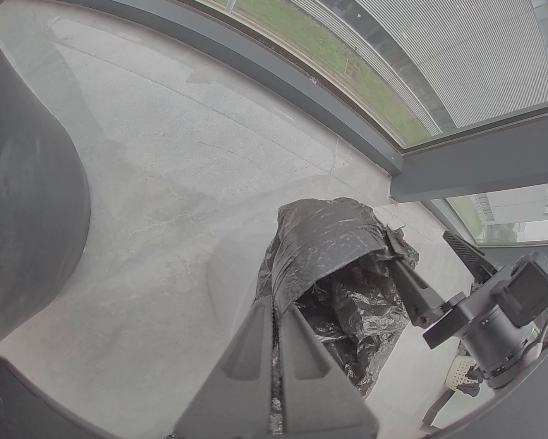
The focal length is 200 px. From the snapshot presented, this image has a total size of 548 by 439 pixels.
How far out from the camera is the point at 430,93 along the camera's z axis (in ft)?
1.187

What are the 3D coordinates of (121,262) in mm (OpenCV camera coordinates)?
(-249, 76, 280)

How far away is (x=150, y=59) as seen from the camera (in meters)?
0.288

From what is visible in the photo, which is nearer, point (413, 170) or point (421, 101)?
point (421, 101)

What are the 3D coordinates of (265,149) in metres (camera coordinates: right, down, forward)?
(-0.019, -0.147, 0.406)

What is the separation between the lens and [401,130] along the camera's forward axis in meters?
0.514

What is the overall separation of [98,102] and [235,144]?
28.0 cm

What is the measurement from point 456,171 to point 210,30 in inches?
27.62

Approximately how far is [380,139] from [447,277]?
37.85 inches

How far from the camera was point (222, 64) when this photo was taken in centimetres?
35.9

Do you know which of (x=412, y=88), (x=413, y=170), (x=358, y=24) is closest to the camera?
(x=358, y=24)

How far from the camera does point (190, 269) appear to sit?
0.334m

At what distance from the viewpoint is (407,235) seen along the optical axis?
2.253ft

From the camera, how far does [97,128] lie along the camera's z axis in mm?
255

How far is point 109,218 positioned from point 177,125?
0.660 feet

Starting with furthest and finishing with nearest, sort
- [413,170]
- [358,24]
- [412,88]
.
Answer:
[413,170]
[412,88]
[358,24]

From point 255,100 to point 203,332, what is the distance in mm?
483

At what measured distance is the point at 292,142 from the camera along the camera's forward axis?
439mm

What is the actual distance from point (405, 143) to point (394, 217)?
25.2 centimetres

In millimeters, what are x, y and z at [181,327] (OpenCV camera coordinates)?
(-164, 196, 322)

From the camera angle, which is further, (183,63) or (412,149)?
(412,149)

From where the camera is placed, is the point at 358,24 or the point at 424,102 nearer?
the point at 358,24

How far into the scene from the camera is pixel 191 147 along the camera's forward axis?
0.337 metres
